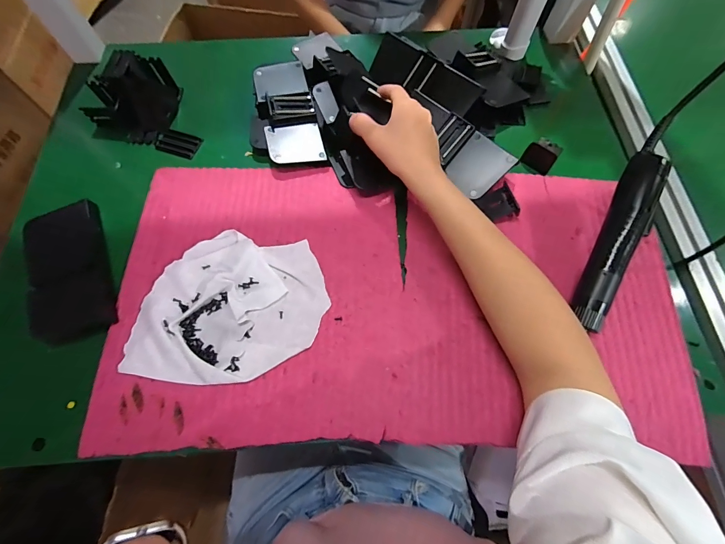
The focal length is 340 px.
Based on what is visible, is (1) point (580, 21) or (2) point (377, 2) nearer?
(1) point (580, 21)

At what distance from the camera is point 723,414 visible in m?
0.364

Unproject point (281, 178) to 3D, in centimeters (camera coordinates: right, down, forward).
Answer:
(-10.5, -12.2, 43.6)

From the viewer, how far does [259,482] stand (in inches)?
19.93

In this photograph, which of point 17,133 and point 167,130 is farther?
point 17,133

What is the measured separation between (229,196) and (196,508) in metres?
0.752

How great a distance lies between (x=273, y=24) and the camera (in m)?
1.335

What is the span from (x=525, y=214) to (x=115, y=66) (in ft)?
1.931

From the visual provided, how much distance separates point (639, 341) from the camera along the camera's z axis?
358 mm

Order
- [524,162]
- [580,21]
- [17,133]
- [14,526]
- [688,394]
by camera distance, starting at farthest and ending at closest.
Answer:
1. [17,133]
2. [14,526]
3. [580,21]
4. [524,162]
5. [688,394]

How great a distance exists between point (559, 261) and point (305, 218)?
1.000ft

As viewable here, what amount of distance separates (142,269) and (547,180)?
509 millimetres

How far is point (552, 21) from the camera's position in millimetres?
530

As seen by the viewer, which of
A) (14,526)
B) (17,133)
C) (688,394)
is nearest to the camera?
(688,394)

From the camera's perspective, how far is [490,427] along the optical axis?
0.329 meters

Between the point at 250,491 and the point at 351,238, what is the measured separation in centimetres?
41.7

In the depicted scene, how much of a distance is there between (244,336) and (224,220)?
150 mm

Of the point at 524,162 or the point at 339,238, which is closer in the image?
the point at 339,238

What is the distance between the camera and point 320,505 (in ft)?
1.356

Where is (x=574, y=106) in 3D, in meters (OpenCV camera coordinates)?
(0.314, -0.244, 0.496)

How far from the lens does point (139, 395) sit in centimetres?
33.8

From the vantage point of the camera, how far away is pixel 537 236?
1.332 ft

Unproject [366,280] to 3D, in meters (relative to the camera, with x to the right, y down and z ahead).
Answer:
(0.004, 0.010, 0.385)
